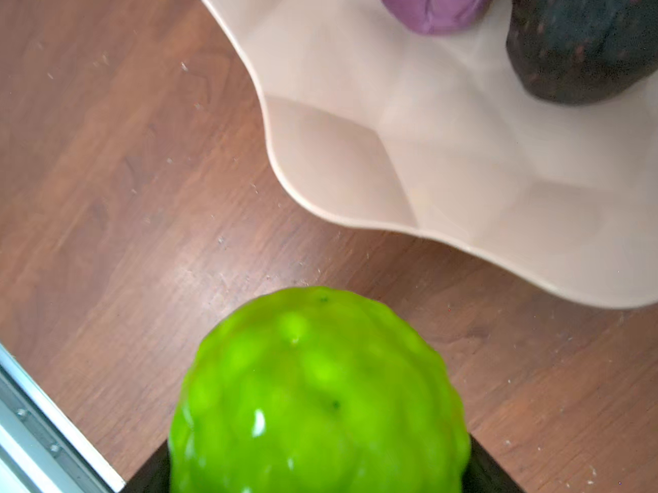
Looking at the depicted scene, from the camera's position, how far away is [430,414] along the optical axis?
0.072 metres

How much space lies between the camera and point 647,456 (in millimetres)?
165

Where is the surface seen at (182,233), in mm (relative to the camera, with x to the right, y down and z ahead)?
(-82, -7, 189)

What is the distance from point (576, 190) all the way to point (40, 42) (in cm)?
28.2

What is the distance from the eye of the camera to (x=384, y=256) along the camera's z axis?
0.175 meters

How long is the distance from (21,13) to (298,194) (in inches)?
8.67

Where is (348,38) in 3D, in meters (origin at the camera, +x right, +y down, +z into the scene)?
(0.008, -0.082, 0.148)

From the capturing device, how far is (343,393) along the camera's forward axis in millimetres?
65

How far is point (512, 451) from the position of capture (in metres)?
0.172

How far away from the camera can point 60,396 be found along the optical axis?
202 mm

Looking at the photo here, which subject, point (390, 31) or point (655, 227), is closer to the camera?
point (655, 227)

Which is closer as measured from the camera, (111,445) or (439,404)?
(439,404)

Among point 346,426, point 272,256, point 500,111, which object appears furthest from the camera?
point 272,256

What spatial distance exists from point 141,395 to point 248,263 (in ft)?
0.328

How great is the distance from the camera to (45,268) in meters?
0.200

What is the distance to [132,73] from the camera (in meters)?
0.189

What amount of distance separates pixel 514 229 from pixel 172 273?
0.555ft

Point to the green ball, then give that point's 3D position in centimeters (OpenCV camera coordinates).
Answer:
(319, 436), at (-0.2, 3.3, 6.2)
